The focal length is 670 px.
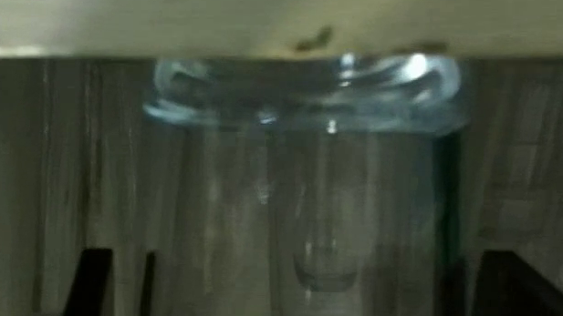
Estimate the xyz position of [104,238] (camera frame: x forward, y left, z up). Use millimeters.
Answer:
(270, 74, -33)

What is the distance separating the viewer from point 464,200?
0.345 metres

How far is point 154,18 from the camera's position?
3.48 inches

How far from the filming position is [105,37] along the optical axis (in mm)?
90

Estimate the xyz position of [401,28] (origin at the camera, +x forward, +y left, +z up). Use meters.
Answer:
(0.088, -0.014, 0.016)

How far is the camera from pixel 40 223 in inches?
10.04

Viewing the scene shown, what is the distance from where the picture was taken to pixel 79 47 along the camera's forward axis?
0.090 meters

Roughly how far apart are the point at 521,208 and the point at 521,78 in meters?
0.063

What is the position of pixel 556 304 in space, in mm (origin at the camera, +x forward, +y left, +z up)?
(138, -52, -29)

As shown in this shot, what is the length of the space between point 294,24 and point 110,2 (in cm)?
2.4

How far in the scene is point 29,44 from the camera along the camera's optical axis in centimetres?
9.1

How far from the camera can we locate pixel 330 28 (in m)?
0.088

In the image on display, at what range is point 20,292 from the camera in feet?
0.803

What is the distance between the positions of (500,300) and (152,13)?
4.23 inches

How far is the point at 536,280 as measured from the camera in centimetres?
14.7

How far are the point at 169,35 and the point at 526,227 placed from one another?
29.2cm
